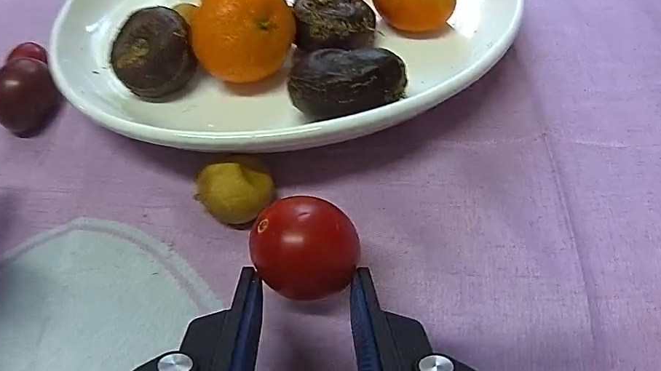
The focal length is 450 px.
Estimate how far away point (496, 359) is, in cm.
12.4
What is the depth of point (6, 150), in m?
0.210
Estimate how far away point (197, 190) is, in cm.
16.1
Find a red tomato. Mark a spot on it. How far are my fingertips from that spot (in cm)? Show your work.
Where the fingertips would meet: pixel (310, 291), depth: about 12.9 cm
Red tomato: pixel (304, 246), depth: about 11.6 cm
Ahead = object depth - fingertip depth = 11.6 - 12.9 = -1.3 cm
Right of the fingertips: about -0.2 cm
Down from the fingertips: about -1.6 cm
Straight-line distance = sqrt(ahead^2 + right^2 + down^2) = sqrt((-1.3)^2 + (-0.2)^2 + (-1.6)^2) = 2.1 cm
